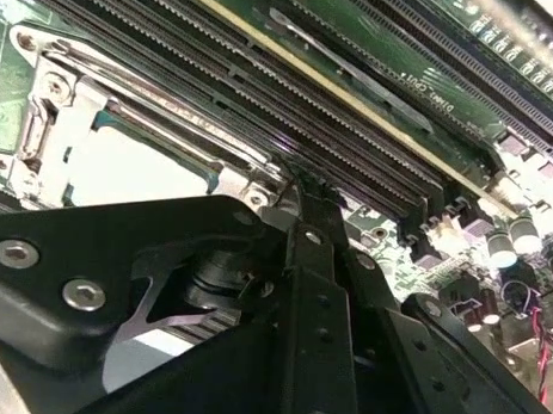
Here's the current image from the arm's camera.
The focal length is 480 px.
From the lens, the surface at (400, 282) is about 18.3 cm away.
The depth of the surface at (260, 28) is 9.4 cm.
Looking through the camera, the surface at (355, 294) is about 10.8 cm away.
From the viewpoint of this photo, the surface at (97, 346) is 6.8 cm away.
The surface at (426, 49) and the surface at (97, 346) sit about 9.4 cm from each other.
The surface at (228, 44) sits 12.7 cm from the camera.
